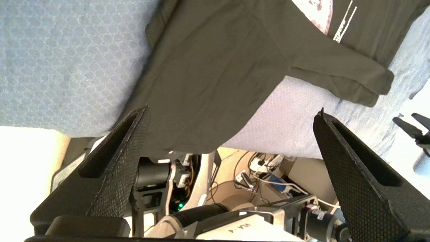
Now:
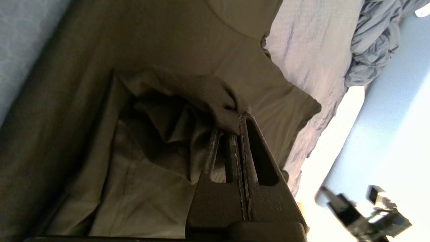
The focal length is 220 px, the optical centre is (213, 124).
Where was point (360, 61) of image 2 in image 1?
out of view
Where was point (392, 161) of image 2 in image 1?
out of view
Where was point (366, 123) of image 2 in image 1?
out of view
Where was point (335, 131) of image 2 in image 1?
out of view
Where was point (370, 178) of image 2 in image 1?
out of view
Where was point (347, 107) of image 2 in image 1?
out of view
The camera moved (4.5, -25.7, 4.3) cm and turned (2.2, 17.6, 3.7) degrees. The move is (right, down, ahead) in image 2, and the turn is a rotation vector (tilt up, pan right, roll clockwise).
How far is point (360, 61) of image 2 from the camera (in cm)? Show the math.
In image 1: out of view, so can't triangulate
Estimated depth ≈ 86.4 cm
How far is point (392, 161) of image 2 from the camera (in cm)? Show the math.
In image 1: out of view, so can't triangulate
Estimated depth ≈ 107.5 cm
